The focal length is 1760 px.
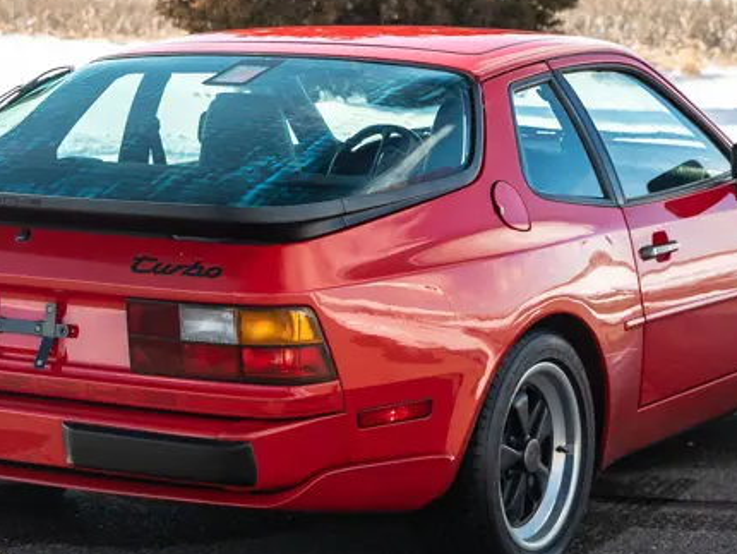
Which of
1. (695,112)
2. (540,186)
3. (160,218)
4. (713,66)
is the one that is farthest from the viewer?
(713,66)

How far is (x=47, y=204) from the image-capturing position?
3977mm

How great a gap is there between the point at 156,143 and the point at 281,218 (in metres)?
0.98

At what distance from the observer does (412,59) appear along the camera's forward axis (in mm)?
4805

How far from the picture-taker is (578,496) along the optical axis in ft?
15.3

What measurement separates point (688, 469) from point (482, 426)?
5.37 feet

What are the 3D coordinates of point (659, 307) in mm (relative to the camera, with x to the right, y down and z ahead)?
(813, 86, 4937)

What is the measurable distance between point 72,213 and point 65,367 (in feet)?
1.18

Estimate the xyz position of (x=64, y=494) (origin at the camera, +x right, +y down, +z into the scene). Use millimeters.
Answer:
(-893, 639, 5166)

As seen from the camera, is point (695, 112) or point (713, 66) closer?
point (695, 112)

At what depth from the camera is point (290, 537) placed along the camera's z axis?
4.84 metres

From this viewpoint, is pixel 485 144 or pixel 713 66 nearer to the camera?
pixel 485 144

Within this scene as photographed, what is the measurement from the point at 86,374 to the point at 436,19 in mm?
15163

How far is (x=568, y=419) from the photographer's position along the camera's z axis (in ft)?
15.3

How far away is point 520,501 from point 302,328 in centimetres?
96

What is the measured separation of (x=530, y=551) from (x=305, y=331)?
0.98m

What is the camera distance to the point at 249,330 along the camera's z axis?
12.8 feet

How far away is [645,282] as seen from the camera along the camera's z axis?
4877 mm

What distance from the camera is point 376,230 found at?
4046mm

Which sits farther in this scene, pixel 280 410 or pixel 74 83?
pixel 74 83

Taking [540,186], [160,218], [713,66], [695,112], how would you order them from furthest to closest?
[713,66] > [695,112] > [540,186] > [160,218]

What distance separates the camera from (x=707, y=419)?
5.43 metres

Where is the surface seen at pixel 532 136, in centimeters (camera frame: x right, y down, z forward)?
(44, -38, 472)
